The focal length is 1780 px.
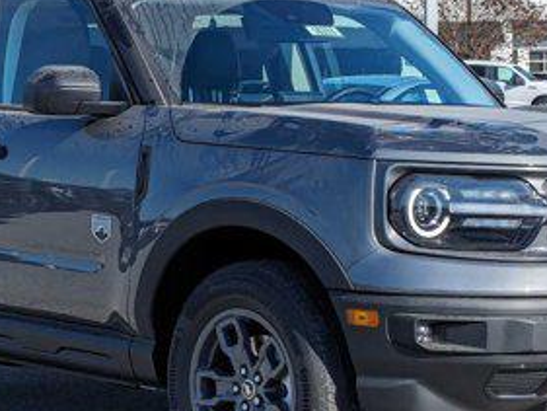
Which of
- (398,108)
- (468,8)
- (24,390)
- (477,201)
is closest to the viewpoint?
(477,201)

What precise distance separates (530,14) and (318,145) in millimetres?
66307

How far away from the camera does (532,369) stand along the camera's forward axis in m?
5.34

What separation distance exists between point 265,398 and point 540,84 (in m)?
44.8

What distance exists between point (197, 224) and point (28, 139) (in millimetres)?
1065

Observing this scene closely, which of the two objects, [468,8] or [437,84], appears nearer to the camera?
[437,84]

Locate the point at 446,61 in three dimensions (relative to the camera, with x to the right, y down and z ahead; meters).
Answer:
(0.71, -0.59, 7.30)

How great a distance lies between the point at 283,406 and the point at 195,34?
1579 mm

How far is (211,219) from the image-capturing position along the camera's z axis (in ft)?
19.2

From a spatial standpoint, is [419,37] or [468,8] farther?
[468,8]

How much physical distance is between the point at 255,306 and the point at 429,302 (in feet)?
2.17

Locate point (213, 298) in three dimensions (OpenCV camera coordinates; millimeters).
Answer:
(-199, 308, 5853)

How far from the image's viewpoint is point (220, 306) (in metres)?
5.83

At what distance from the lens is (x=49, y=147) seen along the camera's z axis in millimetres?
6550

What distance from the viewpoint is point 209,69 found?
6470 millimetres

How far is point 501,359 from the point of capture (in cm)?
530

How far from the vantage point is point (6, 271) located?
22.0 feet

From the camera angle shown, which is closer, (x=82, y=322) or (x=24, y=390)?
(x=82, y=322)

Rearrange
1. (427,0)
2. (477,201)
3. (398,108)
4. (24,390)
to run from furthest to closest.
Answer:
1. (427,0)
2. (24,390)
3. (398,108)
4. (477,201)

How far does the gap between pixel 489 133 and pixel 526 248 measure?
17.4 inches

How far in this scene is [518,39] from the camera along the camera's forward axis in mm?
70344

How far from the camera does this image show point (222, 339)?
19.2ft

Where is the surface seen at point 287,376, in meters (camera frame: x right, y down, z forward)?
(0.04, 0.55, 5.67)
